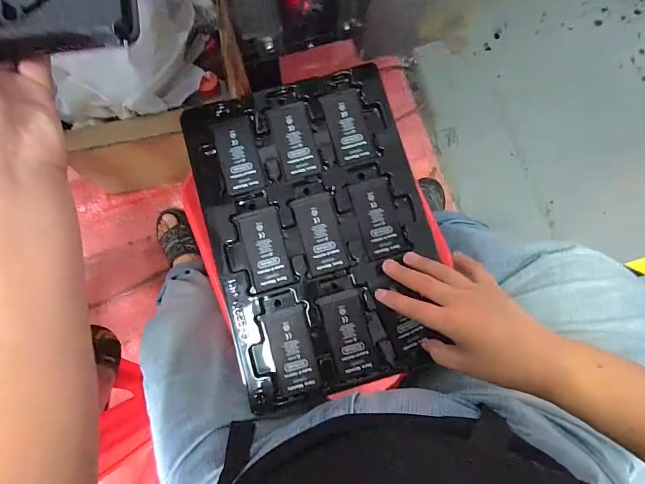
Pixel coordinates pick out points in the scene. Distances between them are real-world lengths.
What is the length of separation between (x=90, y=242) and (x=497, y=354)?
955 mm

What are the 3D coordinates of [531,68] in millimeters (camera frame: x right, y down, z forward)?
(575, -479, 1041)

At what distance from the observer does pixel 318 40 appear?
39.4cm

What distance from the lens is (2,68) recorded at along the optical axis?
8.59 inches

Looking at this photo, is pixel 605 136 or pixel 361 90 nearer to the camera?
pixel 361 90

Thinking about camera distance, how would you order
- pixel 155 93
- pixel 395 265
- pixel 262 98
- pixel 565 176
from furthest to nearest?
pixel 565 176 > pixel 155 93 > pixel 262 98 > pixel 395 265

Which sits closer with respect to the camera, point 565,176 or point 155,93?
point 155,93

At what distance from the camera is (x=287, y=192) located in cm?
40.7

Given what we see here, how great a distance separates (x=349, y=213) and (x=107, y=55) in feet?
1.682

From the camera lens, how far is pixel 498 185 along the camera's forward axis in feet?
3.308

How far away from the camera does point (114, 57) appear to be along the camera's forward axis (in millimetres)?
621

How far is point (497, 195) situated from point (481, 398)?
769mm

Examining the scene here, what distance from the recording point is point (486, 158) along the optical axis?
1.017m

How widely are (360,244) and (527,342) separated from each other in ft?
0.584

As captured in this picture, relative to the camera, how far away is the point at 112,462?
0.594m

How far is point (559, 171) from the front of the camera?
98.2cm

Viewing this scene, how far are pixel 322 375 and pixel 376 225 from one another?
164 mm

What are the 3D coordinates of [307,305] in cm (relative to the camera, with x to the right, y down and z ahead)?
(-1.5, 6.5, 39.0)

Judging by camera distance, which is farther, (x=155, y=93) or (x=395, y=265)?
(x=155, y=93)

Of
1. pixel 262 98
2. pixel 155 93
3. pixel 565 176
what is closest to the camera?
pixel 262 98

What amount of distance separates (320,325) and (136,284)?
722 mm

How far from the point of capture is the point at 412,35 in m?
1.034

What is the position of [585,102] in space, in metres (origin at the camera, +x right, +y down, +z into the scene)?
(0.708, -0.376, 1.017)
